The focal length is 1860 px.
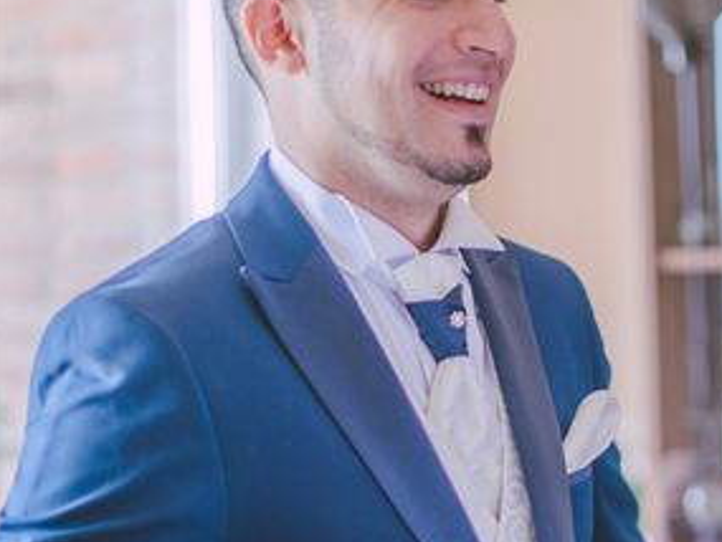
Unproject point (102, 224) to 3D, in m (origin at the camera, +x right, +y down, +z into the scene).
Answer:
(-0.49, -0.09, 3.54)

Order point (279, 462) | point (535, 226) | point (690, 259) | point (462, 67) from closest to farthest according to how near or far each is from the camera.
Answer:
point (279, 462) → point (462, 67) → point (690, 259) → point (535, 226)

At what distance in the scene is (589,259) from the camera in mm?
4021

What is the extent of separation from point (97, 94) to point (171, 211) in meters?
0.28

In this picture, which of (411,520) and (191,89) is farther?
(191,89)

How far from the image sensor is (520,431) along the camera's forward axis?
5.50 feet

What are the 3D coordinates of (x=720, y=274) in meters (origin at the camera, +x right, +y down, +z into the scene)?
(0.70, 0.01, 3.58)

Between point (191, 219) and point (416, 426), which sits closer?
point (416, 426)

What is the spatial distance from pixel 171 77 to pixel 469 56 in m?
1.95

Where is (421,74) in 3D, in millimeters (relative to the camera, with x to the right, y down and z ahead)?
(58, -187, 1780)

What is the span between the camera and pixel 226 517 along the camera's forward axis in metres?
1.46

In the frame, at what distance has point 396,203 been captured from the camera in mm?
1757

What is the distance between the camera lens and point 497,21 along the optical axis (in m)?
1.81

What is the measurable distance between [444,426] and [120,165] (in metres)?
2.05

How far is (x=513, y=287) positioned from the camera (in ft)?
6.00

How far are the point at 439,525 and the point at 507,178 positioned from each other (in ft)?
8.55

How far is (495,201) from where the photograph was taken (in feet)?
13.4

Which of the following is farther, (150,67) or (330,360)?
(150,67)

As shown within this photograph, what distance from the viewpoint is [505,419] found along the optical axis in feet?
5.54

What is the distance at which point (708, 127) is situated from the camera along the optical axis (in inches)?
139

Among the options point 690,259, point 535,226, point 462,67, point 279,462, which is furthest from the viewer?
point 535,226

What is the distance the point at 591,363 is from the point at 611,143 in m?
2.14

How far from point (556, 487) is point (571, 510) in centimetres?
5
